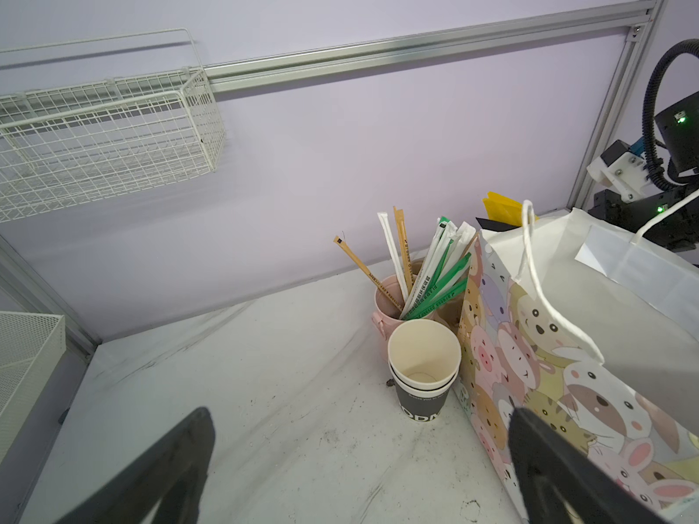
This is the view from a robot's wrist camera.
In this image, the depth of point (x=652, y=342) is roughly 272mm.
The camera is separated from point (x=533, y=335) by 230mm.
Between point (x=513, y=398) and point (x=478, y=77), the greater distance from the camera belongs to point (x=478, y=77).
As the crow flies, point (x=478, y=77) to point (x=54, y=97) is 643mm.
Relative to the camera, point (x=329, y=321) is deeper than point (x=54, y=97) by 180mm.
The Euclidean distance from point (x=533, y=335) to point (x=114, y=236) measures 648mm.
Point (x=114, y=236) appears at a camera distance of 540mm.
